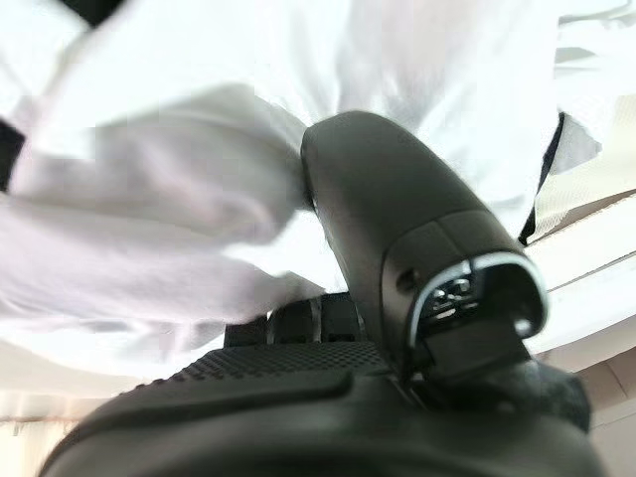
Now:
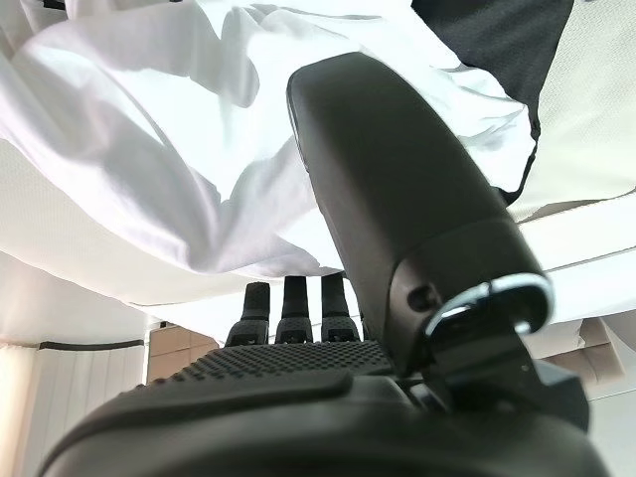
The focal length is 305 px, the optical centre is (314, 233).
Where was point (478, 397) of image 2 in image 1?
on the gripper
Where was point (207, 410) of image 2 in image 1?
on the gripper
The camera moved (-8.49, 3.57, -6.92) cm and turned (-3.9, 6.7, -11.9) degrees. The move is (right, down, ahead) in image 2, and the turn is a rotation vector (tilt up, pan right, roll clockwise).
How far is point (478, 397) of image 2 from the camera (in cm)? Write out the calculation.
Same point in image 1: it moves with the camera, so can't triangulate
Depth by eye ≈ 4.9 cm
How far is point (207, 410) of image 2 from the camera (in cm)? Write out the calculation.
Same point in image 1: it moves with the camera, so can't triangulate
Depth by eye ≈ 5.1 cm
